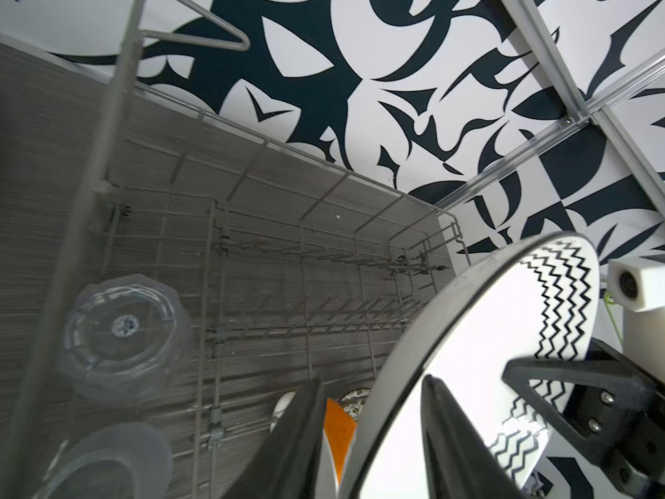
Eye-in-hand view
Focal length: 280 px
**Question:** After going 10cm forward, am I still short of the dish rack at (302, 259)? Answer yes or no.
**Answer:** Yes

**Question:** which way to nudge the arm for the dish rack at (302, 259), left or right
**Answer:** Left

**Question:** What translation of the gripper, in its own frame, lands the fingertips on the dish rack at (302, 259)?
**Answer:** Left: 10.6cm, then down: 15.0cm, then forward: 33.2cm

